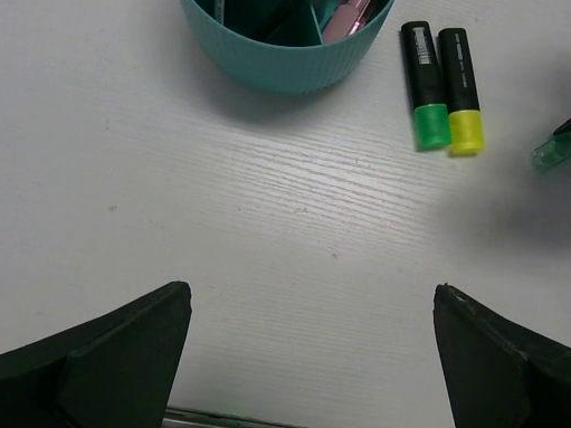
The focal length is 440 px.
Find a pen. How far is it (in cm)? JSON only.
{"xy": [425, 82], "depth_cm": 34.9}
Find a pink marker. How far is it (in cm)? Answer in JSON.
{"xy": [350, 16], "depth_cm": 30.3}
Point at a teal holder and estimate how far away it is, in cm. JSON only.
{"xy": [295, 65], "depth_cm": 27.8}
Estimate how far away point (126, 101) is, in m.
0.33
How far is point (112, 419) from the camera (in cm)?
9.8
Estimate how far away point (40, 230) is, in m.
0.32
